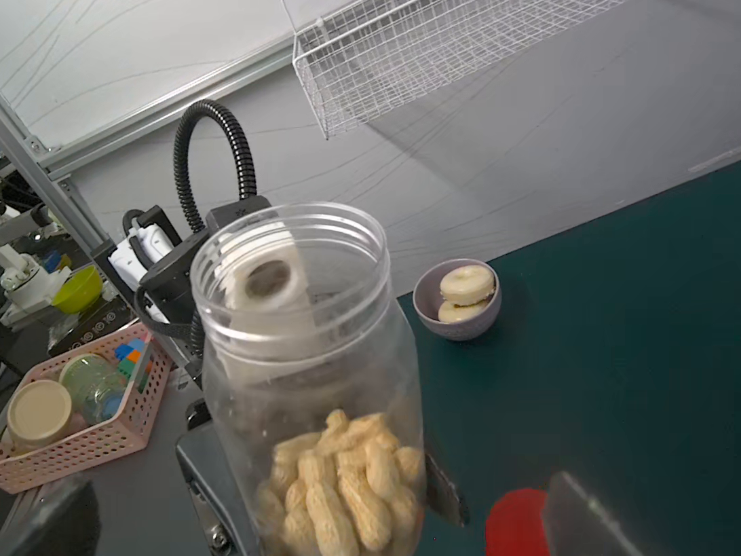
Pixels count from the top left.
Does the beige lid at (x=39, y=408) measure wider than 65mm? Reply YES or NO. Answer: YES
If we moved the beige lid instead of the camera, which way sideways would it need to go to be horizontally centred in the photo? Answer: right
